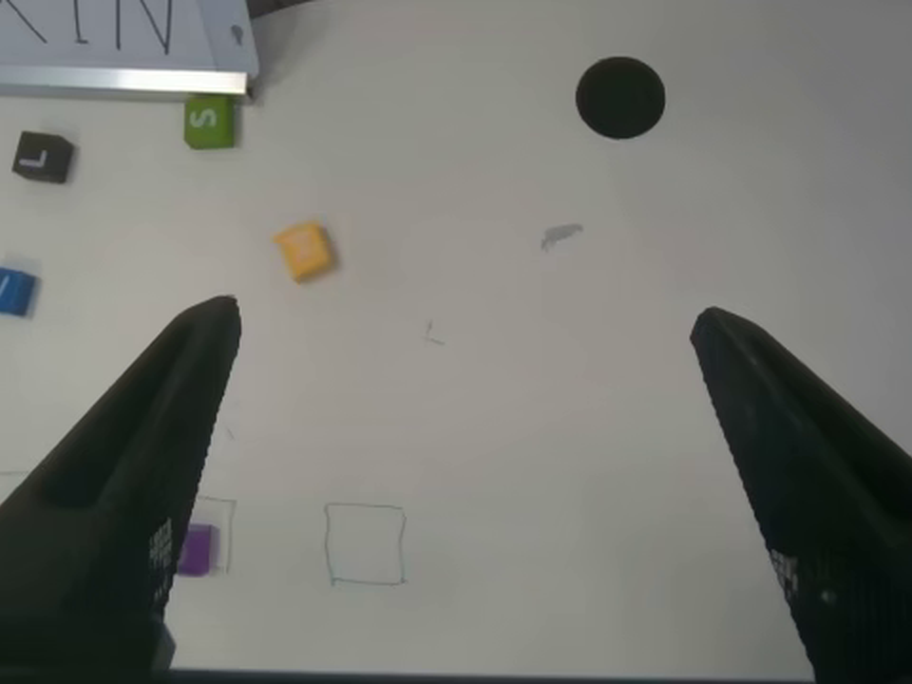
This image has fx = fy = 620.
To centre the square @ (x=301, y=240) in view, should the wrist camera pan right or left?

left

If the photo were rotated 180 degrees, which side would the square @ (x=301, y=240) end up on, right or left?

right

